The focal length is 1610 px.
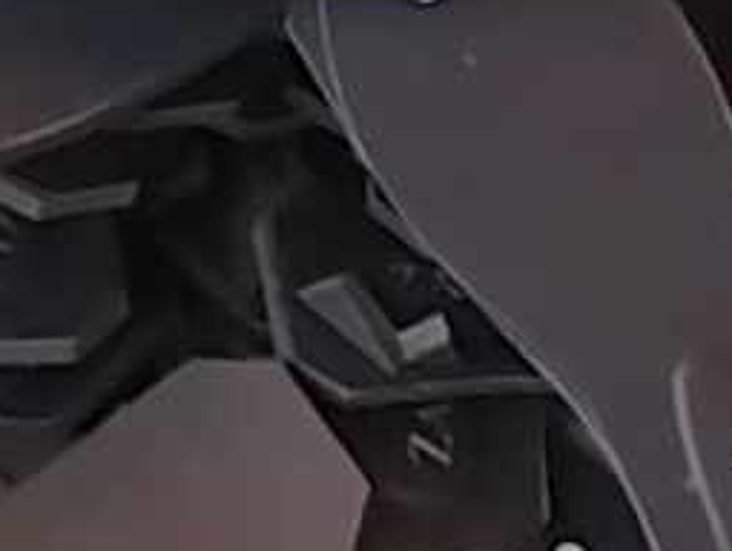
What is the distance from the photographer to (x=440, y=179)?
17.42 inches

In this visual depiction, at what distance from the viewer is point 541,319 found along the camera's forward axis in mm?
440

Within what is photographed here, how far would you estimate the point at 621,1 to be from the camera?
453mm

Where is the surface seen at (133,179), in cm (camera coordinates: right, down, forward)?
(-7.1, -3.0, 51.0)

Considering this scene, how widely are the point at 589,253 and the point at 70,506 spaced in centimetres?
16.7

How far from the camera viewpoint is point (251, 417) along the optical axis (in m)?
0.464

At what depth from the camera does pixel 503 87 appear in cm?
44.9

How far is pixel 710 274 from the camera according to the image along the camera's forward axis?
44.5 cm

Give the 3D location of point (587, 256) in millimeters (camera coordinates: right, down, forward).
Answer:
(61, -5, 444)

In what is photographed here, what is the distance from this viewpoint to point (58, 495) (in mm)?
480

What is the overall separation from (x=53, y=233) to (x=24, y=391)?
5.3 cm

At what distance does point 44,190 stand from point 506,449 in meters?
0.158

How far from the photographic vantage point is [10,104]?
42.2 cm

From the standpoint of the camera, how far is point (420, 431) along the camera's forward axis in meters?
0.487

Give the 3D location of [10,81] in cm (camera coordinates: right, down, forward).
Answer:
(-9.0, -5.0, 42.5)
